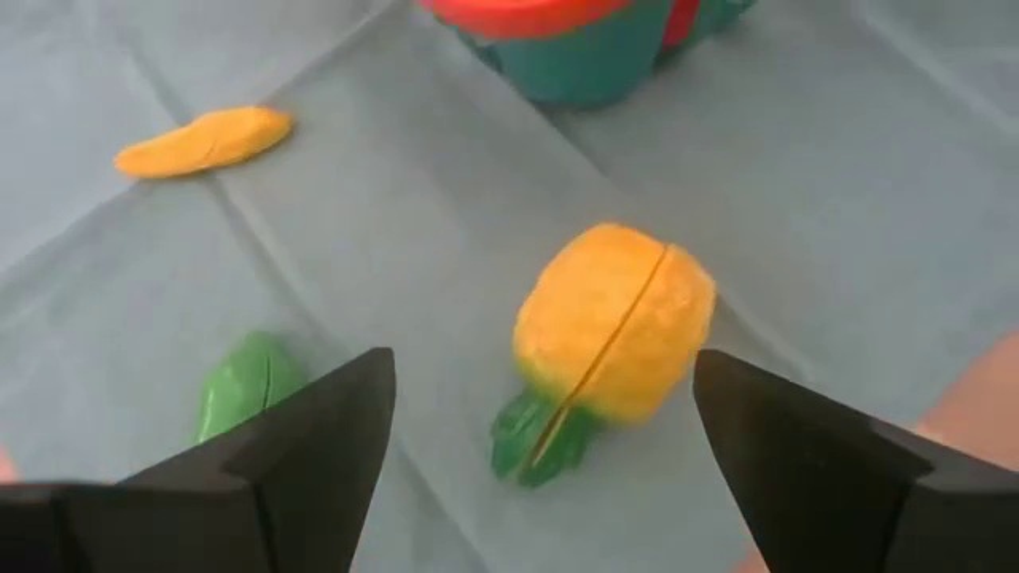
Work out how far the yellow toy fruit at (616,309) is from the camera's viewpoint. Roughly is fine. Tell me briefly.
Maybe 13 centimeters.

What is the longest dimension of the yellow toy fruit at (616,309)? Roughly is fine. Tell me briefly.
Maybe 8 centimeters.

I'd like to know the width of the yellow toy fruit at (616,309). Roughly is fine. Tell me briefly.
4 centimeters wide.

